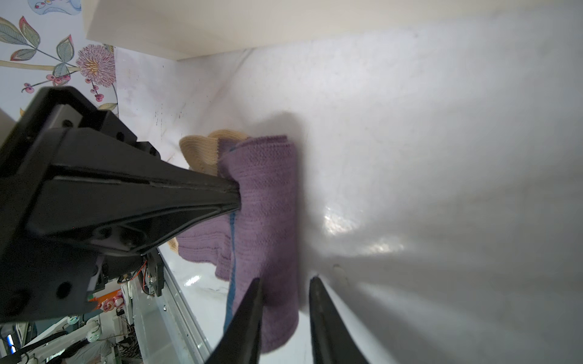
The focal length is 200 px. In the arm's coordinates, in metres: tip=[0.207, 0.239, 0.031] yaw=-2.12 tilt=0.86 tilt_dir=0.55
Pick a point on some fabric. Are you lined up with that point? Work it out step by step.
Fabric: at (253, 248)
Where the gripper would land, going straight down: (282, 289)
Error right in the image ≈ -0.012 m
Error up in the image ≈ 0.017 m
Image right, in the arm's axes = (cos(yaw), sin(yaw)) = (cos(-2.12), sin(-2.12)) = (-0.522, -0.853)
Image up, in the arm's axes = (-sin(yaw), cos(yaw)) = (0.853, -0.522)
Move = error right × image right + error up × image up = -0.012 × (-0.522, -0.853) + 0.017 × (0.853, -0.522) = (0.021, 0.001) m
New position = tip + move = (0.207, 0.239) + (0.021, 0.001) = (0.228, 0.240) m
Length of the move = √(0.021² + 0.001²) = 0.021 m
Lined up (within 0.02 m)? 0.021 ≥ 0.02, so no
